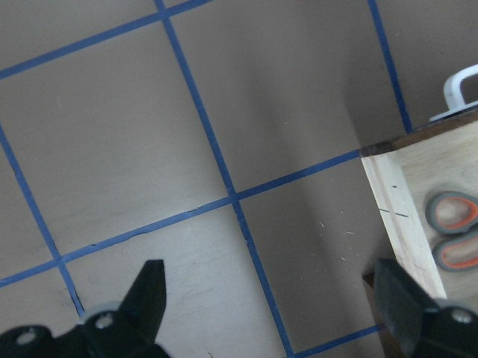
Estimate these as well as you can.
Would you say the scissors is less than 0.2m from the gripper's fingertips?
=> no
